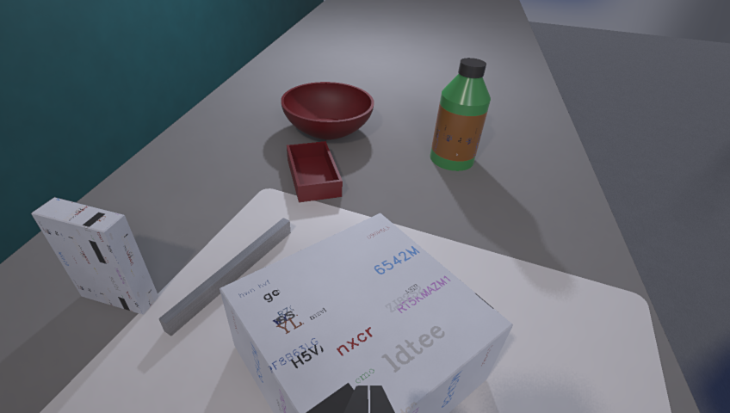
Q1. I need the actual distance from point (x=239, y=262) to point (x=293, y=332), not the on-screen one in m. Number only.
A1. 0.13

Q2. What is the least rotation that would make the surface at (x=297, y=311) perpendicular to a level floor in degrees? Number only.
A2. 90

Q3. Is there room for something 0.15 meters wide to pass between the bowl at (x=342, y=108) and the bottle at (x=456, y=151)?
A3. no

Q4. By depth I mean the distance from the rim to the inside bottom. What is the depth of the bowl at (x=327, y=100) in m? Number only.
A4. 0.04

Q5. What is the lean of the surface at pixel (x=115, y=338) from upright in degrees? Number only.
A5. 85

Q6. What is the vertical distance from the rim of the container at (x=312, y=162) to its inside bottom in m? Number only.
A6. 0.02

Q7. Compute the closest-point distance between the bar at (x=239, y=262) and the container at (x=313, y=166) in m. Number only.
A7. 0.05

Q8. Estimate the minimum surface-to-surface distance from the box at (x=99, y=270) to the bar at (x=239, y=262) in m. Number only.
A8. 0.03

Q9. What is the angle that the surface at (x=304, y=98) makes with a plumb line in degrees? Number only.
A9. 30

